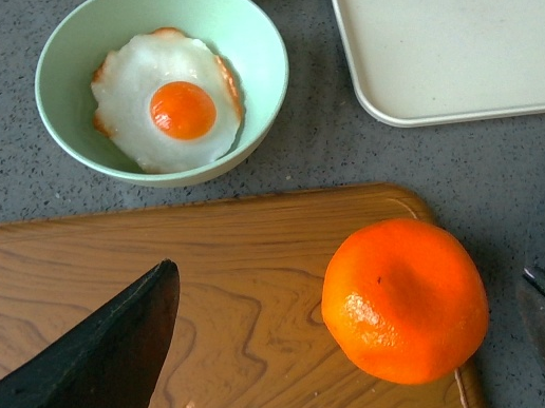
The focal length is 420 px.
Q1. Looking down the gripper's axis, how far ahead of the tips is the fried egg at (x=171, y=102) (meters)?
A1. 0.16 m ahead.

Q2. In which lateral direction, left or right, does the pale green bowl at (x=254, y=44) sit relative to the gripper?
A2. Going by the photo, left.

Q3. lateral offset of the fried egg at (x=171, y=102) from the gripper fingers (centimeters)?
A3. It's 9 cm left.

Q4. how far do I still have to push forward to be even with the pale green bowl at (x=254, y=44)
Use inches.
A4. 7 in ahead.

